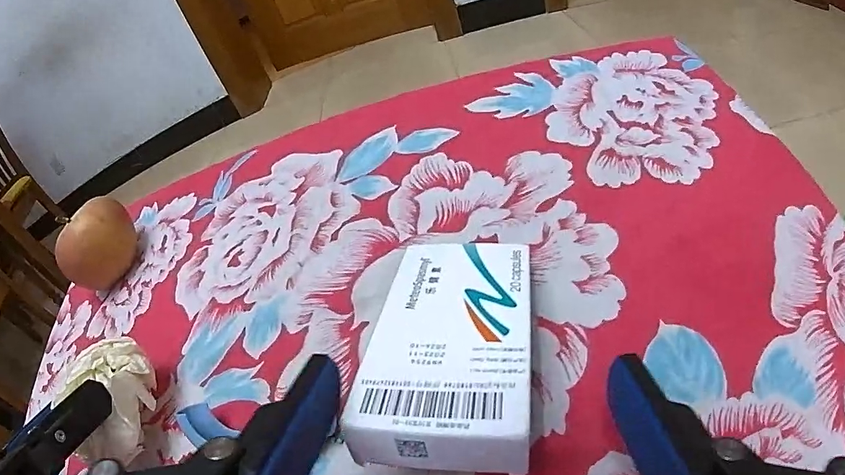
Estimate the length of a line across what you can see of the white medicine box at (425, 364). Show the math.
Actual span ≈ 4.9 cm
Edges: (359, 364), (532, 364)
Span in pixels = 532 - 359 = 173 px
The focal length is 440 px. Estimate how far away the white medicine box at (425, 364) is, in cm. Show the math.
Depth = focal length · actual span / span in pixels = 440 · 4.9 / 173 = 12.5 cm
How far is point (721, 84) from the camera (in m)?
0.24
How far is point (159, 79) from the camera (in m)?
1.41
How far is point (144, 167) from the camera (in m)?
1.68
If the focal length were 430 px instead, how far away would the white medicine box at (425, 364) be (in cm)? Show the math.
Depth = focal length · actual span / span in pixels = 430 · 4.9 / 173 = 12.2 cm
